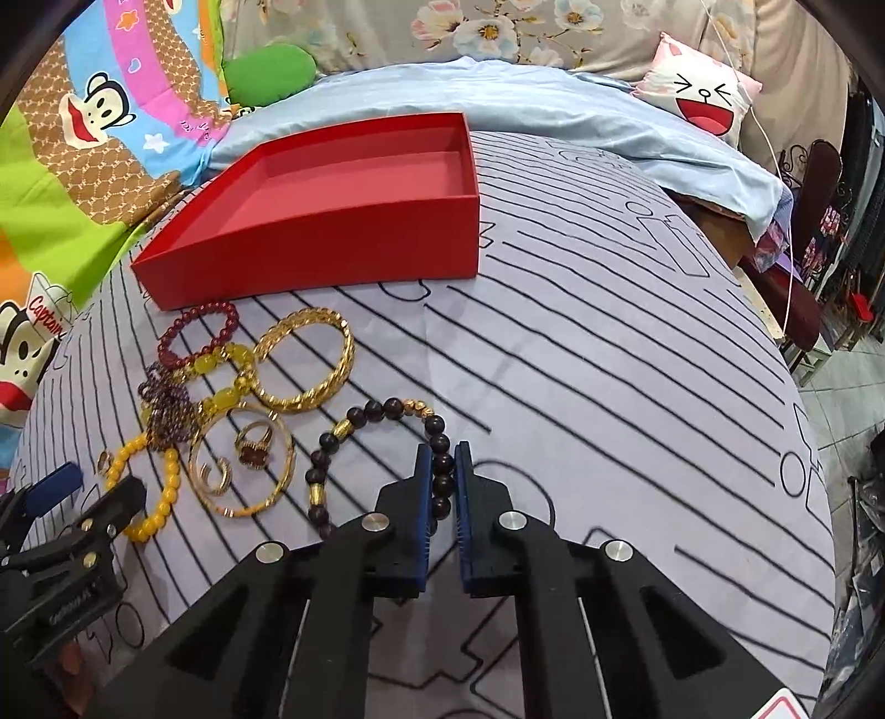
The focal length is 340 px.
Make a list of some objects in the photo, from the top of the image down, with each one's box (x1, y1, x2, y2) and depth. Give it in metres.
1. light blue blanket: [209, 58, 793, 240]; 0.421 m
2. red box: [132, 113, 479, 310]; 0.253 m
3. red bead bracelet: [158, 301, 239, 369]; 0.165 m
4. thin gold bangle: [188, 401, 295, 518]; 0.124 m
5. gold ring: [234, 419, 274, 470]; 0.125 m
6. gold ring: [192, 457, 232, 496]; 0.124 m

